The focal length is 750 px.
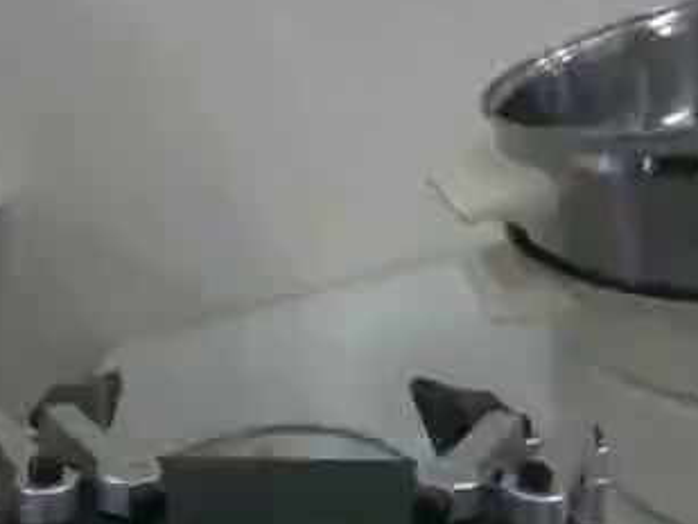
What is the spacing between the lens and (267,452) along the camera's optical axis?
0.571 metres

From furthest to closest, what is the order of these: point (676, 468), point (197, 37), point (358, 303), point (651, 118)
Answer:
point (358, 303) > point (197, 37) > point (651, 118) > point (676, 468)

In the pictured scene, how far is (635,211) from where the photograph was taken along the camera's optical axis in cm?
33.4

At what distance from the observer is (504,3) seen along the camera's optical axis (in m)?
0.686

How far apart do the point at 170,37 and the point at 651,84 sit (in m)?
0.415

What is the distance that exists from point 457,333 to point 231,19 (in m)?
0.351

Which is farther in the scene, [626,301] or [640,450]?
[640,450]

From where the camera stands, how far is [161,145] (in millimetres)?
732

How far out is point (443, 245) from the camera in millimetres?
788

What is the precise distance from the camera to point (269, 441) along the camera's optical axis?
1.907ft

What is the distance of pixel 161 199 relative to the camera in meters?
0.757

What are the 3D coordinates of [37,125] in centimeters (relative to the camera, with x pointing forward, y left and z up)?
(71.7, 31.8, 13.9)

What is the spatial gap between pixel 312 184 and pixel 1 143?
327mm

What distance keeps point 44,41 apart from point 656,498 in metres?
0.622

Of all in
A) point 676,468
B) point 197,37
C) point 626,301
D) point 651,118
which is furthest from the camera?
point 197,37

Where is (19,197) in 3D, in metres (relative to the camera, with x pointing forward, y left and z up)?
(0.749, 0.351, 0.068)

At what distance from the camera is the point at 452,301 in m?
0.706

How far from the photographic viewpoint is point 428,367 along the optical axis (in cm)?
62.1

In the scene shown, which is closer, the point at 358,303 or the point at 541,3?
the point at 541,3

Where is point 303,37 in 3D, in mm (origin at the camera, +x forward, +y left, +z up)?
(691, 43, 212)

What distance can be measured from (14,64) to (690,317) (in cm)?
62.8

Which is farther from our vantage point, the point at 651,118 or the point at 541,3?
the point at 541,3

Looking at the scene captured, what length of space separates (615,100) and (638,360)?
20.5 centimetres
